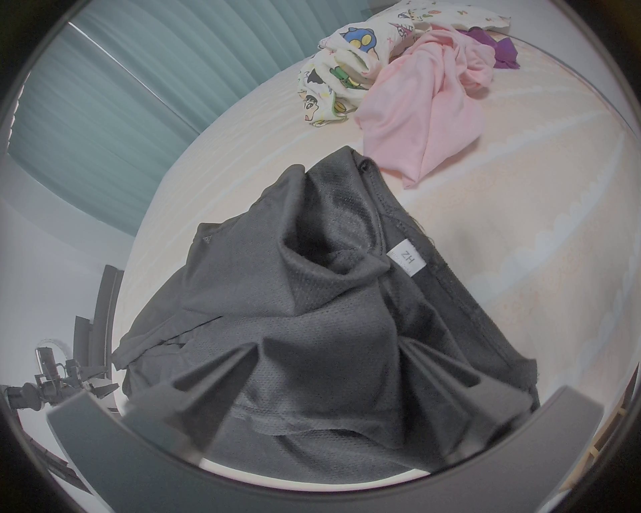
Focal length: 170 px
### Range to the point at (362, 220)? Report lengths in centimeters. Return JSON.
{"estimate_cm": 10.4}

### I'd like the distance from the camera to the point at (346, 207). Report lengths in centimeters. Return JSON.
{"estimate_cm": 11.2}

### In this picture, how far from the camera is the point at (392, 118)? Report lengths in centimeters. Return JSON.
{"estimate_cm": 9.3}

